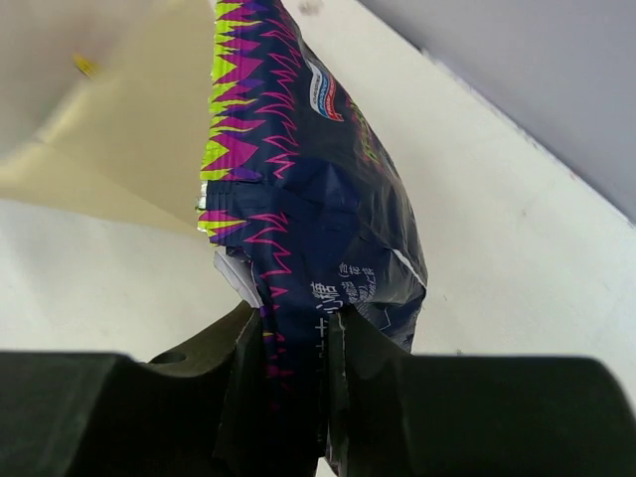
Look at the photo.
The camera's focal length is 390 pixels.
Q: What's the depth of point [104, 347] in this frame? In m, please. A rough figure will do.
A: about 0.42 metres
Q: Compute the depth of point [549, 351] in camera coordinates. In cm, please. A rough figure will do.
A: about 37 centimetres
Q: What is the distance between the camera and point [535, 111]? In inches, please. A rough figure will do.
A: about 16 inches
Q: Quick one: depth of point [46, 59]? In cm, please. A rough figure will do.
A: about 34 centimetres
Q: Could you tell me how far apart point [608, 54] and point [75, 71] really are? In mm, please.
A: about 472 millimetres
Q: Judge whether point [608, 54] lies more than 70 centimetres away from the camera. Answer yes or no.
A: no
